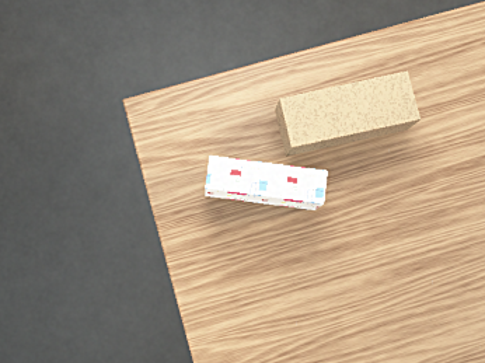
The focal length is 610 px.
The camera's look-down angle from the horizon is 80 deg.
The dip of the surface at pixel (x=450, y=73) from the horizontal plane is 0 deg.
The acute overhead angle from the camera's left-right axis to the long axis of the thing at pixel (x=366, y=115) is 13 deg.
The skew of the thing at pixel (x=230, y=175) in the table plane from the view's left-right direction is 7 deg.
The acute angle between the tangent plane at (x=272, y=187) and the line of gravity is 90 deg.
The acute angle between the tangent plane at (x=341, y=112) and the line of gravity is 90 deg.
